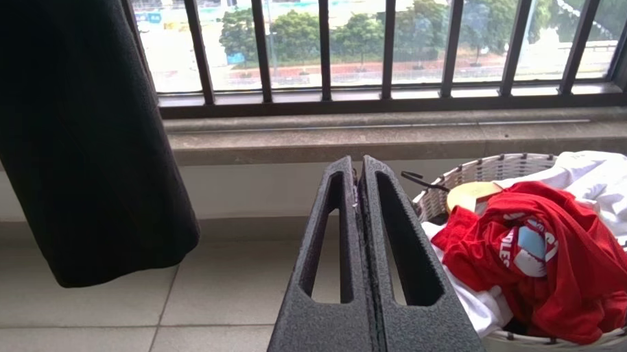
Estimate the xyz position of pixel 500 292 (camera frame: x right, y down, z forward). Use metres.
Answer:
(0.222, 0.138, 0.527)

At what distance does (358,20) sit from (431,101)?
222 millimetres

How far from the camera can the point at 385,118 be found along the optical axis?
37.91 inches

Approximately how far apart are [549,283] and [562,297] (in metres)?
0.02

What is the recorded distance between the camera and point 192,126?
983 mm

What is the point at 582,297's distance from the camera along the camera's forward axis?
47.5 centimetres

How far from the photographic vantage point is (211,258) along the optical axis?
1.04 m

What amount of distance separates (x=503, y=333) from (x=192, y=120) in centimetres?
74.4

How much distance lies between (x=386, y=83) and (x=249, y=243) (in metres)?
0.49

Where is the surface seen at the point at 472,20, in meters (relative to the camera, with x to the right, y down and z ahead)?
(0.314, -0.307, 0.891)

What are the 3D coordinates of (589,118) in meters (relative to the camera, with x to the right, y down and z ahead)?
(0.581, -0.121, 0.942)

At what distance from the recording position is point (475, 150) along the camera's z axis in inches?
35.89

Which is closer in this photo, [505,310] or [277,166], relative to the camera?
[505,310]

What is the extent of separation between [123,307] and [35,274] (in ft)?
0.84

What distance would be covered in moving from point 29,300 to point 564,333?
1033 mm

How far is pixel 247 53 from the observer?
3.094 feet

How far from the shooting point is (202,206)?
1023mm

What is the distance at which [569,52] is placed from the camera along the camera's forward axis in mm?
918

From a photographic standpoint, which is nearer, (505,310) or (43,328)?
(505,310)

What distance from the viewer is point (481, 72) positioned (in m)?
0.96
